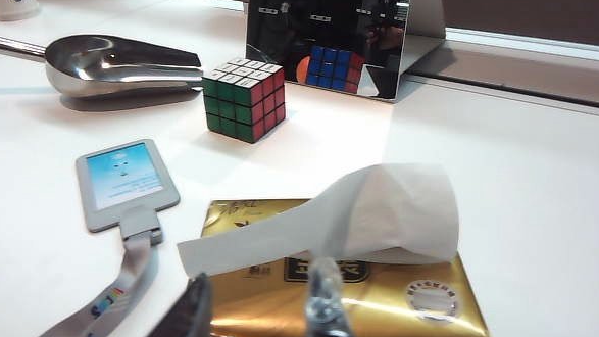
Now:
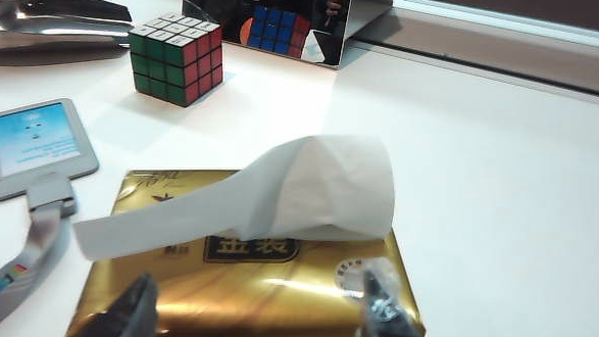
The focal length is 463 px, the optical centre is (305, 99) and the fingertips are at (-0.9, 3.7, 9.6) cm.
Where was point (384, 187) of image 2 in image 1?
[448, 211]
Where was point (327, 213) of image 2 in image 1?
[395, 236]
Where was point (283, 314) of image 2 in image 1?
[358, 329]
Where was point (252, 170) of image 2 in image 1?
[325, 196]
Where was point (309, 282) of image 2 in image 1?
[382, 301]
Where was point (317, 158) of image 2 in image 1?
[384, 185]
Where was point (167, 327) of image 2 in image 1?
out of view
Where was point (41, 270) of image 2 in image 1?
[135, 293]
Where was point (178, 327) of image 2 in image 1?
out of view
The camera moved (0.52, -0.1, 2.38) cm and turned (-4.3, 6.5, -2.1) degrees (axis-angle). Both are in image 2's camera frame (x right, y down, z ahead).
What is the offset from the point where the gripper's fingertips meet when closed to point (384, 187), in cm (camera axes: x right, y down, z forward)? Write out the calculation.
In image 1: (448, 211)
Lens distortion: small
Corrected for the turn = (448, 211) rotated by (4.3, -6.5, 2.1) degrees = (387, 176)
Disparity in y = 176 - 187 = -11 px
Pixels from centre = 176 - 99 = 77 px
Depth = (focal length * move down - pixels from centre * move ahead) / disparity = (463 * (-0.1) - 77 * 2.38) / (-11) = (-46.3 - 183.26) / (-11) = -229.56 / (-11) = 20.9 cm
Right of the camera = (x - centre x) * depth / focal length = (384 - 305) * 20.9 / 463 = 3.6 cm
Down from the camera = (y - centre y) * depth / focal length = (187 - 99) * 20.9 / 463 = 4.0 cm
From the fingertips = (right, down, depth) - fingertips = (3.6, 4.0, 20.9) - (-0.9, 3.7, 9.6) = (4.5, 0.3, 11.3) cm
Between the fingers? no
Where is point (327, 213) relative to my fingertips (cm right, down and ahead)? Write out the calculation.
In image 1: (395, 236)
Lens distortion: small
Corrected for the turn = (395, 236) rotated by (4.3, -6.5, 2.1) degrees = (336, 199)
Disparity in y = 199 - 213 = -14 px
Pixels from centre = 199 - 99 = 100 px
Depth = (focal length * move down - pixels from centre * move ahead) / disparity = (463 * (-0.1) - 100 * 2.38) / (-14) = (-46.3 - 238) / (-14) = -284.3 / (-14) = 20.3 cm
Right of the camera = (x - centre x) * depth / focal length = (327 - 305) * 20.3 / 463 = 1.0 cm
Down from the camera = (y - centre y) * depth / focal length = (213 - 99) * 20.3 / 463 = 5.0 cm
From the fingertips = (right, down, depth) - fingertips = (1.0, 5.0, 20.3) - (-0.9, 3.7, 9.6) = (1.9, 1.3, 10.7) cm
Between the fingers? no
